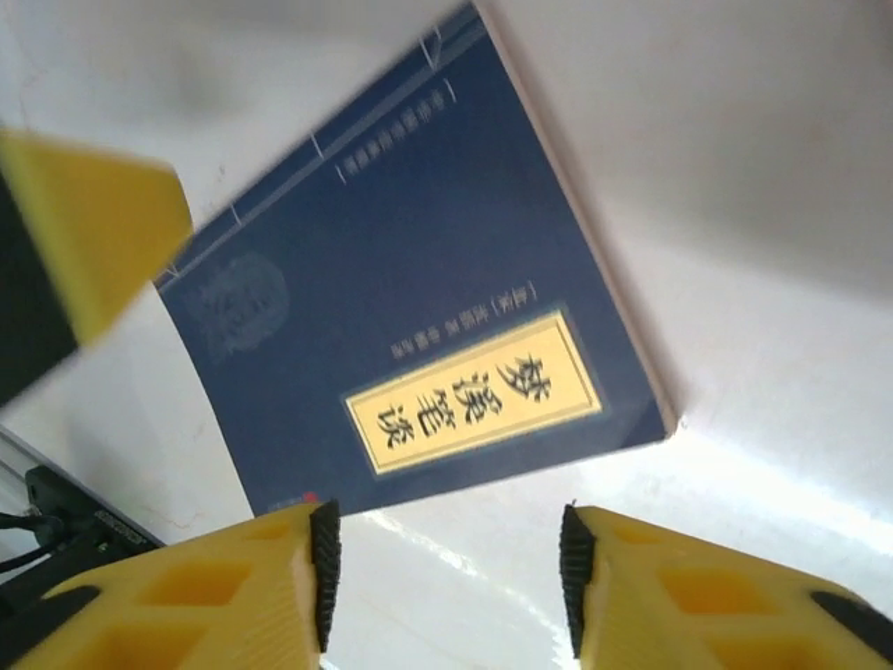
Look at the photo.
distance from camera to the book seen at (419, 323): 187 mm
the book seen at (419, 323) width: 134 mm
